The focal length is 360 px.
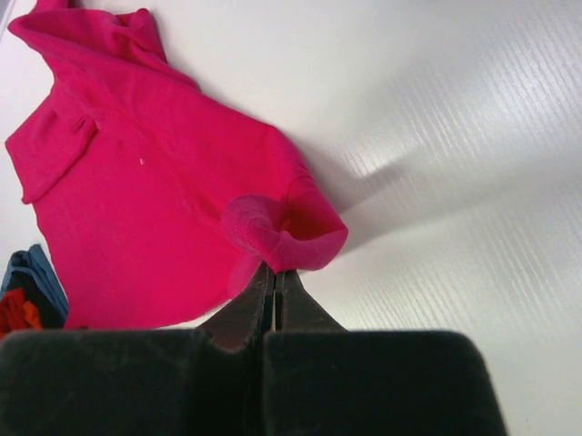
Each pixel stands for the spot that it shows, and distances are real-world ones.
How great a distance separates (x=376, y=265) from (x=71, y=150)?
43.9 cm

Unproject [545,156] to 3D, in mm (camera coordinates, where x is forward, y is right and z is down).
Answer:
(208, 149, -37)

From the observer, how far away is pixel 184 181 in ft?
1.19

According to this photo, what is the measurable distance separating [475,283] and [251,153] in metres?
0.20

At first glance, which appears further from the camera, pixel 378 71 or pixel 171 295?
pixel 171 295

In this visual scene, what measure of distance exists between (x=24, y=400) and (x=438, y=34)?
10.43 inches

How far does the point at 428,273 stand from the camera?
0.846ft

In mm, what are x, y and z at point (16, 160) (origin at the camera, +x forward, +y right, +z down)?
(569, -446, -96)

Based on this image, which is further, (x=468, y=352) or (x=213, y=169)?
(x=213, y=169)

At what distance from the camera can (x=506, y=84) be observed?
0.21 meters

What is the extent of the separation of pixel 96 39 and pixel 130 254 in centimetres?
24.5

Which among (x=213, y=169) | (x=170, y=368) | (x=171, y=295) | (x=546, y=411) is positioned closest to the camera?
(x=170, y=368)

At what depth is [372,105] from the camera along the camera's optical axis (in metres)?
0.26

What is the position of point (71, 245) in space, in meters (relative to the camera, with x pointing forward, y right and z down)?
(0.529, -0.332, 0.039)

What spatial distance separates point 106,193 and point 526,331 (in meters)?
0.46

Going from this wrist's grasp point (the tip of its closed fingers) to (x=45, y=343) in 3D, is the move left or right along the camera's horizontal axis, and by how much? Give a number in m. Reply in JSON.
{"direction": "left", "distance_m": 0.017}

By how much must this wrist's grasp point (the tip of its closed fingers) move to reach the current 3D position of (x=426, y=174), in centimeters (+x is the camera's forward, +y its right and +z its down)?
(9.7, 9.8, -5.1)

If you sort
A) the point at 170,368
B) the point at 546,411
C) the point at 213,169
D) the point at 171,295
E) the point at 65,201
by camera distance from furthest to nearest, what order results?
the point at 65,201 → the point at 171,295 → the point at 213,169 → the point at 546,411 → the point at 170,368

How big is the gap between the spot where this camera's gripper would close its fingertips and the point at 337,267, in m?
0.15

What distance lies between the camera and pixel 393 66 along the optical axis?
0.24m

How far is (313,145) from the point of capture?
288 millimetres

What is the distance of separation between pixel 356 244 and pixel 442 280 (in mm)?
68

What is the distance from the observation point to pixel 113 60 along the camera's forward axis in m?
0.35

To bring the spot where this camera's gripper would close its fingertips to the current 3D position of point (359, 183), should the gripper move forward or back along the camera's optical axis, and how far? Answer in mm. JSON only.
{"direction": "forward", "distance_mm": 124}

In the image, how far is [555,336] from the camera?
223 millimetres

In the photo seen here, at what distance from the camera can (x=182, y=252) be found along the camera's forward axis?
0.40 meters

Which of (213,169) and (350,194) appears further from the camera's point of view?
(213,169)
